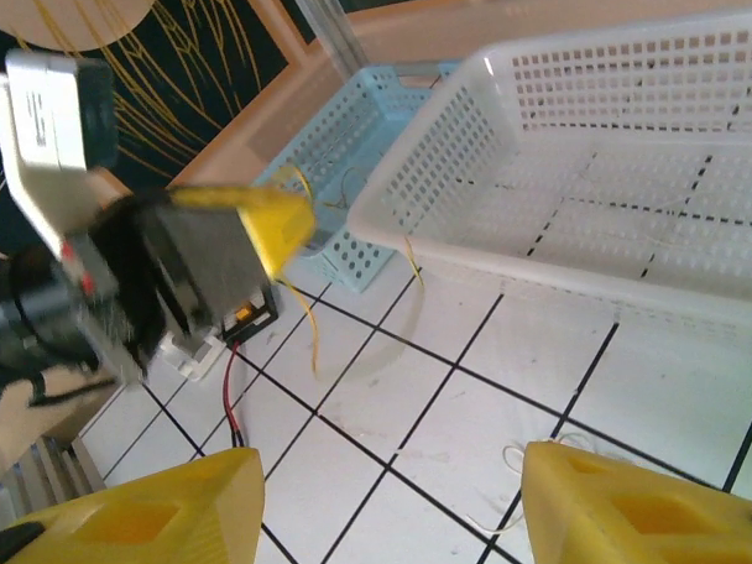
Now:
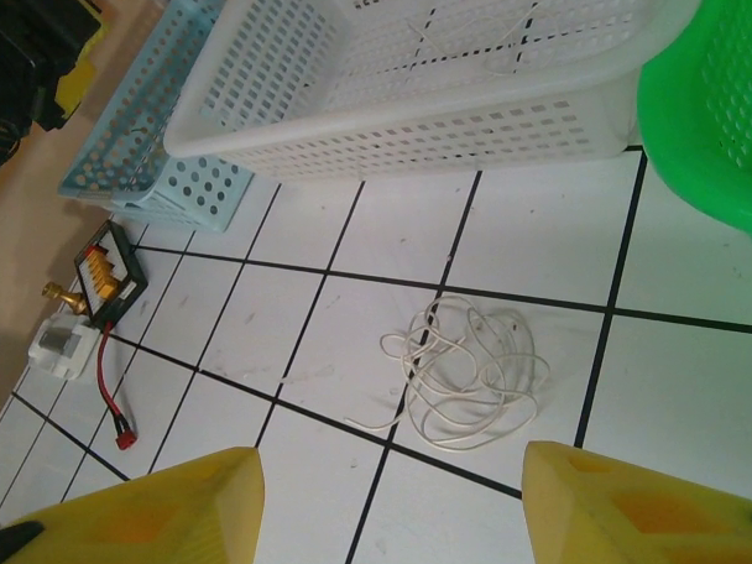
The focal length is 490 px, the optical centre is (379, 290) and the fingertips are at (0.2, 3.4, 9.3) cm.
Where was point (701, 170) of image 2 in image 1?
out of view
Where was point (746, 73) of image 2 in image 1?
out of view
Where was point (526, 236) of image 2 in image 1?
[653, 397]
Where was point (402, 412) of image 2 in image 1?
[510, 522]
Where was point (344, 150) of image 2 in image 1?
[493, 277]
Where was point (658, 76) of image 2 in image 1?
out of view
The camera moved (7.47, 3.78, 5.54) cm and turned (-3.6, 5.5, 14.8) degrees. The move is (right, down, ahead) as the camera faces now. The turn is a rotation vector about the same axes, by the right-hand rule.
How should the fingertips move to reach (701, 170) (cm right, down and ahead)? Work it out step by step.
Match in image 1: out of view, so can't triangulate
Depth by eye ~ 15.6 cm
Right of the camera ~ 10.4 cm
Down from the camera ~ -3.9 cm
From the fingertips = (right, down, depth) - fingertips = (10.4, -3.9, 15.6) - (0.2, 3.4, 9.3) = (10.2, -7.3, 6.3) cm
Is that point where the fingertips would close? no
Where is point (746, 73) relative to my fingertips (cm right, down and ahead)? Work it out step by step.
Match in image 1: out of view, so can't triangulate
Depth by eye ~ 21.4 cm
Right of the camera ~ 16.2 cm
Down from the camera ~ -9.6 cm
From the fingertips = (right, down, depth) - fingertips = (16.2, -9.6, 21.4) - (0.2, 3.4, 9.3) = (16.0, -13.0, 12.1) cm
Is that point where the fingertips would close? no
